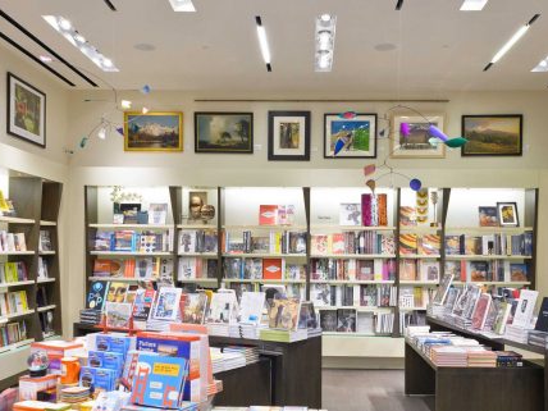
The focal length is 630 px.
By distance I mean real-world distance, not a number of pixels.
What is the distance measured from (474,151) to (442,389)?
14.3ft

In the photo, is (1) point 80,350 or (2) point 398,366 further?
(2) point 398,366

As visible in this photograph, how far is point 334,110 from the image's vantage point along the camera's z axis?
8337 mm

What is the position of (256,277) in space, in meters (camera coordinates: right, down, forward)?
(-0.22, 0.93, 8.22)

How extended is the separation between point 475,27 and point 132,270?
16.9 feet

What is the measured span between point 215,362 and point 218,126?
454cm

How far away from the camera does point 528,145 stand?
8150mm

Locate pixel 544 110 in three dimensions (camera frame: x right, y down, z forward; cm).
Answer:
(354, -124, 817)

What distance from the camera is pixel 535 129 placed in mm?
8155

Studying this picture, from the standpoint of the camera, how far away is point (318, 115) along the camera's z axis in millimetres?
8344

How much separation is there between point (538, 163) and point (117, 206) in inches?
218

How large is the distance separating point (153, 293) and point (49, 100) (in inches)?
151

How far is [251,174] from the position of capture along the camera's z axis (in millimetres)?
8022

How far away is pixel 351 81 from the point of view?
776 centimetres

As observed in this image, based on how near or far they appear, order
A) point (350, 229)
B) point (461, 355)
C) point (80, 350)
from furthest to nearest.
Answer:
point (350, 229), point (461, 355), point (80, 350)

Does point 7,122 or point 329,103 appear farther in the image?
point 329,103

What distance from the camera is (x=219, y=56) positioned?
22.4ft

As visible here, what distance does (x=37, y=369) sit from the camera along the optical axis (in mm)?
3091

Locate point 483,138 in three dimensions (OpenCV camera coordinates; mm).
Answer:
(2729, -867, 8162)

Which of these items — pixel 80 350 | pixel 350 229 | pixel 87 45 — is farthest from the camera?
pixel 350 229

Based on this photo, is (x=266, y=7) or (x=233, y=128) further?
(x=233, y=128)

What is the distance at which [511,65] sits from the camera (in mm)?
6985

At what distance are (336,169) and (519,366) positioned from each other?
3.89 meters
